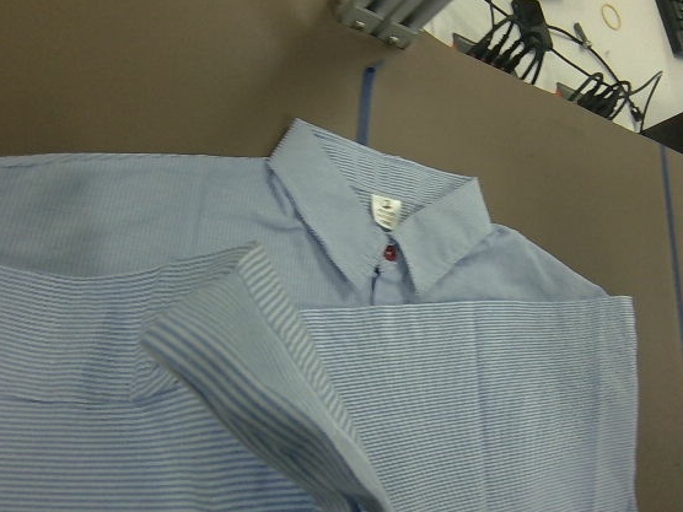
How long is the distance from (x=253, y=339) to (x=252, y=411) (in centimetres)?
2.4

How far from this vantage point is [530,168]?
1.724 feet

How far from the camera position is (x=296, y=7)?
43.0cm

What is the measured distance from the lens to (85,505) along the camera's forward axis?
27.3 centimetres

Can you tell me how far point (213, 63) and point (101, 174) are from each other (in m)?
0.113

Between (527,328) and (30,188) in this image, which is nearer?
(30,188)

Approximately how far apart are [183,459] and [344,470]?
15.1 centimetres

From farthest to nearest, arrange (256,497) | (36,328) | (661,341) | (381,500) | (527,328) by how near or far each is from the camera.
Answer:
(661,341) → (527,328) → (256,497) → (36,328) → (381,500)

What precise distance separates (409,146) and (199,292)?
0.967ft

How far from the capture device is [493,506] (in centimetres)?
39.8

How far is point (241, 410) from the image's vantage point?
0.185m

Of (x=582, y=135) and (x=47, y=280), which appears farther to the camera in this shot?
(x=582, y=135)

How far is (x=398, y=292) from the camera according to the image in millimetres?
410

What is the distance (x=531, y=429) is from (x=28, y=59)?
42.1 centimetres

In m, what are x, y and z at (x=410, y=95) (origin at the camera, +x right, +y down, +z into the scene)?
(0.057, -0.132, 0.469)

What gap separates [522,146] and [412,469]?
31.1cm

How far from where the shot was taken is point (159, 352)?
186mm

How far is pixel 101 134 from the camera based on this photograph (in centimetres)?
33.3

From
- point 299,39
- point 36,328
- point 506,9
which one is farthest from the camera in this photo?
point 506,9

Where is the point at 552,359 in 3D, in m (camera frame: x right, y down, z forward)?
(0.175, 0.086, 0.473)

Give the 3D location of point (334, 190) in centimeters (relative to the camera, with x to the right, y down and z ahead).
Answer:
(-0.5, -4.6, 40.0)

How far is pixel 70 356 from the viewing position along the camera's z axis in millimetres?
290
